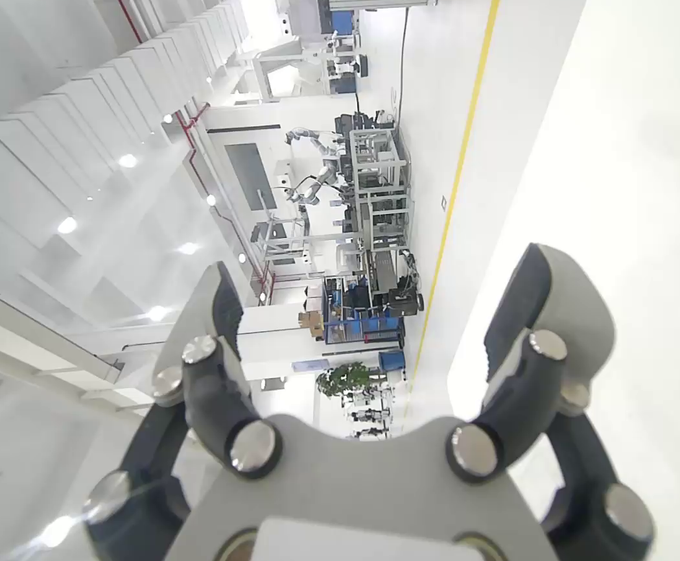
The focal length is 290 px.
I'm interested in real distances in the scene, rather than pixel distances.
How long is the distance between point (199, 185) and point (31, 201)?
11.345ft

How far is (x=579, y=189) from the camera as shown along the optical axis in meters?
0.249

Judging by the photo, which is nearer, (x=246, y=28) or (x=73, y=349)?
(x=73, y=349)

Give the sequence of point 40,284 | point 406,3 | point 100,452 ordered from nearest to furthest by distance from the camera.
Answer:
point 406,3 < point 40,284 < point 100,452

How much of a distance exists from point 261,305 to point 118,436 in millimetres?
3333

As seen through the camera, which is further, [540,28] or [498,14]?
[498,14]

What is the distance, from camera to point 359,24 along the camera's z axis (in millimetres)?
5233

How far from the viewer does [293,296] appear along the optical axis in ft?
24.253

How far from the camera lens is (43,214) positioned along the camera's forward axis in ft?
10.592

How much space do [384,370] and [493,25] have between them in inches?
225.53

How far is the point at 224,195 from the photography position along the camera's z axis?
22.355ft

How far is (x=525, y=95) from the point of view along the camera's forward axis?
4.018 ft

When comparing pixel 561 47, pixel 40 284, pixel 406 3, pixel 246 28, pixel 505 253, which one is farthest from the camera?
pixel 246 28

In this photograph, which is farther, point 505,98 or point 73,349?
point 73,349

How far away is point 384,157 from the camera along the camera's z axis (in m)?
3.940

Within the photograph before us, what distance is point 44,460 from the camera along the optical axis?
165.30 inches

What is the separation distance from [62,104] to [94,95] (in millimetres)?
431

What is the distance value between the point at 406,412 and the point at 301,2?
329.28 inches

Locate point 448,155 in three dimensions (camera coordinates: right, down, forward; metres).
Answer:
(0.958, -1.102, 2.334)

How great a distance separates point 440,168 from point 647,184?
2721 millimetres

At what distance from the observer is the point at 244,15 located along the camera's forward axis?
540.8 cm

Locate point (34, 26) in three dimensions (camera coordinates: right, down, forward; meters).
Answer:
(-3.847, -3.234, 3.601)

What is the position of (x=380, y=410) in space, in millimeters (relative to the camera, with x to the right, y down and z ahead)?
(999, 2979, 7184)
